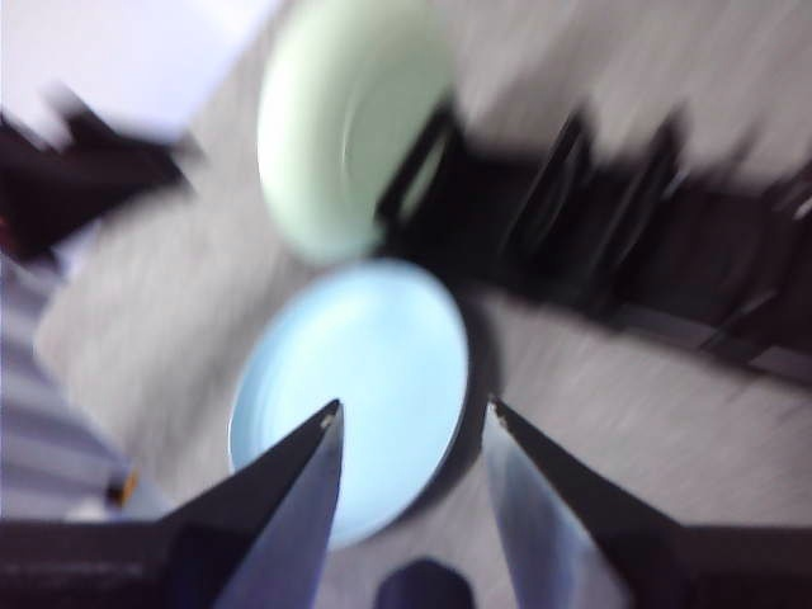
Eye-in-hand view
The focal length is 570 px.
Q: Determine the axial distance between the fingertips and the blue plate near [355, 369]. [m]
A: Measured along the approach axis, the fingertips are short of the blue plate near [355, 369] by 0.269 metres.
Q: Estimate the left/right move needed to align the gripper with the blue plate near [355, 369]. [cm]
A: To line the gripper up with the blue plate near [355, 369], it needs to move 4.5 centimetres to the left.
